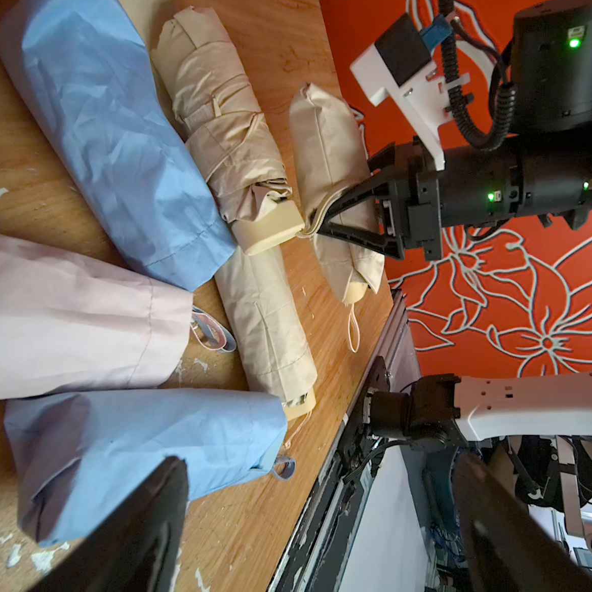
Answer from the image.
Which side of the cream sleeve near (328, 153), right or left, should a spoon go if it must sit between the cream sleeve near (328, 153) and the bare cream umbrella near (229, 136) in the picture?
left
Which arrow key, left or right, moves a cursor on this image from the bare cream umbrella near (229, 136) toward the cream sleeve near (328, 153)?
right
